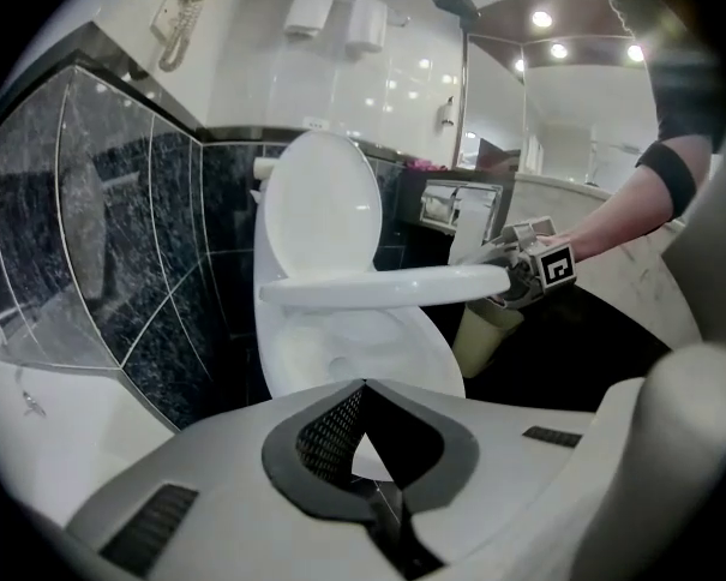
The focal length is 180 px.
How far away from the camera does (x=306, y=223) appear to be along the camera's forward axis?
18.94 inches

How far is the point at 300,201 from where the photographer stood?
1.500 ft

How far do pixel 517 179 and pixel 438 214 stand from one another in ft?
0.977

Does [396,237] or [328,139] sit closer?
[328,139]

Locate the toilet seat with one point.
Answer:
(379, 288)

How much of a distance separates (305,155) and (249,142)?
283 mm

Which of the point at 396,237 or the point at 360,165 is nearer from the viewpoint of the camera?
the point at 360,165

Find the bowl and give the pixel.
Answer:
[343, 342]

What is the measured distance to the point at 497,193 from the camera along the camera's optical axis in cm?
41.0

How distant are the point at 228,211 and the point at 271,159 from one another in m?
0.252

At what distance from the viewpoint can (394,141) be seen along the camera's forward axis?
67.1 cm

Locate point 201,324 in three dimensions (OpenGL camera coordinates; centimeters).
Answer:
(-51.8, -11.1, -46.4)

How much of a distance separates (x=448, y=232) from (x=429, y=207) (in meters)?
0.137

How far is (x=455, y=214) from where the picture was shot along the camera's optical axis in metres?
0.551

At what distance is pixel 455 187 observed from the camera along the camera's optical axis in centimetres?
52.9

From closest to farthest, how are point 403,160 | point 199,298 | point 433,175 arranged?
point 199,298, point 433,175, point 403,160

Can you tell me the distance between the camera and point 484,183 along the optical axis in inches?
17.15

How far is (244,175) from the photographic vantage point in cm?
51.7

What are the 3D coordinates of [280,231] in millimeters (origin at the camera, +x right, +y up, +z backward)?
(-222, 159, -448)
